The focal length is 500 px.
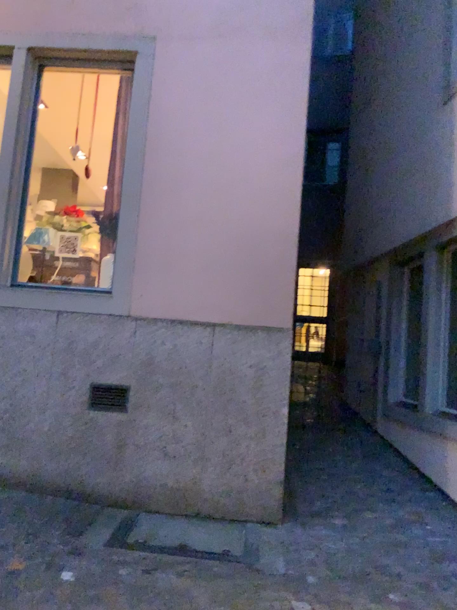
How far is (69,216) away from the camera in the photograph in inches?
168

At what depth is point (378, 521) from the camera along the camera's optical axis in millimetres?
3668

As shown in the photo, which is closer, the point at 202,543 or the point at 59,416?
the point at 202,543

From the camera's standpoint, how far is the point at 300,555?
313cm

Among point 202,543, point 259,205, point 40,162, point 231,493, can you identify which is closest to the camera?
point 202,543

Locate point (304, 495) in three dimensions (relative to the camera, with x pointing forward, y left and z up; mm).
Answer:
(4102, -628, -1606)

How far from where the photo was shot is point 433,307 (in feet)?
15.4

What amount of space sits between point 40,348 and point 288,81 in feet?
9.56

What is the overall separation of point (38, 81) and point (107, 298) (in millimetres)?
2055

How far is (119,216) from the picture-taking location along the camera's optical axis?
13.3 ft

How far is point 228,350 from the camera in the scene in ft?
12.6

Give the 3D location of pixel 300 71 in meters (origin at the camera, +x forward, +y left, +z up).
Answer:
(4.14, -0.60, 1.87)

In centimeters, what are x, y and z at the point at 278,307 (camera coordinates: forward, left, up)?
(388, -39, -7)

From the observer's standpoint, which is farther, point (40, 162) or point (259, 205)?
point (40, 162)

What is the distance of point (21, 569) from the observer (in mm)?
2576

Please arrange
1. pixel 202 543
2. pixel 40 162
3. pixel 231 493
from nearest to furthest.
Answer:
pixel 202 543 → pixel 231 493 → pixel 40 162

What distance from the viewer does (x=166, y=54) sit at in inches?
164

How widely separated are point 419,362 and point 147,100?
339 centimetres

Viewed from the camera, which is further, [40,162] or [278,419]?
[40,162]

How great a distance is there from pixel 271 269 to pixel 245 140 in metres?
1.07

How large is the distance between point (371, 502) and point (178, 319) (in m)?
2.11

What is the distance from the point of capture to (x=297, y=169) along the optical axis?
4.02m

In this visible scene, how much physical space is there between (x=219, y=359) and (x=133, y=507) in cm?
124
